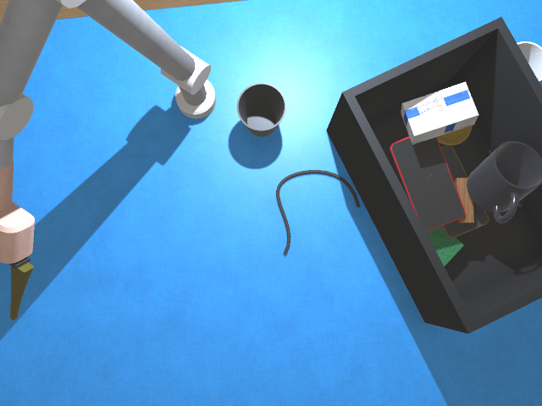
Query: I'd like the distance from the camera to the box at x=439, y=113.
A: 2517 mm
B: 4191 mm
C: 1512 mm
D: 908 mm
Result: D
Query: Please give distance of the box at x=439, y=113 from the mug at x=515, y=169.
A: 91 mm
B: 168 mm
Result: B
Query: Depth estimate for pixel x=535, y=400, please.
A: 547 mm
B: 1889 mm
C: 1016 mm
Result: C
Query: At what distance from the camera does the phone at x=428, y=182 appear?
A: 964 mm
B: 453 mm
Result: A
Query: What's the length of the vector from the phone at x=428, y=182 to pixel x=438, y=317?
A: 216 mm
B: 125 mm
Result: A
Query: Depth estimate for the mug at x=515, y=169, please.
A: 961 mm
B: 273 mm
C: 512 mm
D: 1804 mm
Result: A
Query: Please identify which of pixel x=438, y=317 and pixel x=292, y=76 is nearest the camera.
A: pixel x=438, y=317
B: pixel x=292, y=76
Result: A
